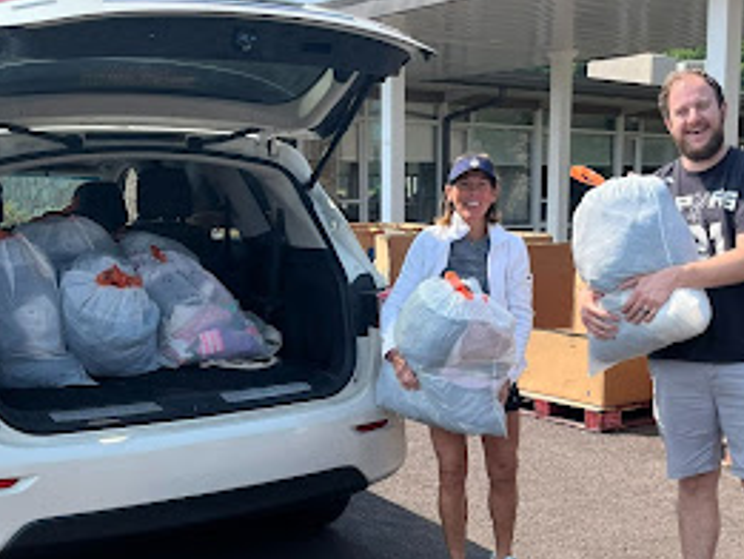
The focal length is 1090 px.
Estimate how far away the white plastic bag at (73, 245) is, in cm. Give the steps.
Edge pixels: (21, 225), (115, 250)
Physical size ≈ 39.8 cm
Size in pixels = √((115 - 21)² + (250 - 225)²) = 97 px
Depth = focal length × physical size / size in pixels = 1090 × 39.8 / 97 = 447.2 cm
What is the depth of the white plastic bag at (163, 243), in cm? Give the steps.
Edge pixels: (122, 250), (194, 253)
Physical size ≈ 30.9 cm
Size in pixels = √((194 - 122)² + (253 - 250)²) = 72 px
Depth = focal length × physical size / size in pixels = 1090 × 30.9 / 72 = 467.8 cm
